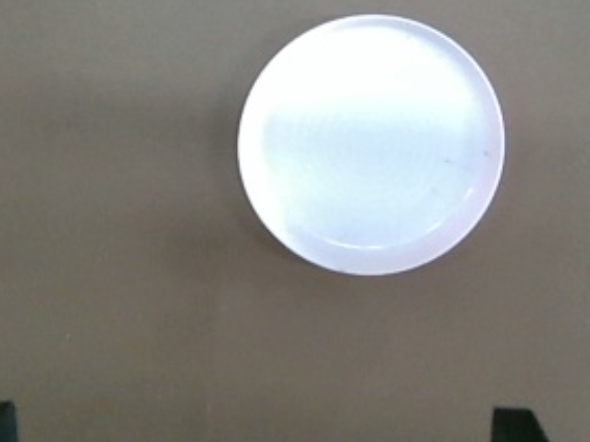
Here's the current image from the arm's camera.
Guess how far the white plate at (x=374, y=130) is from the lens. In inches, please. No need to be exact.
23in
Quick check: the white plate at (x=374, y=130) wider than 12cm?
yep
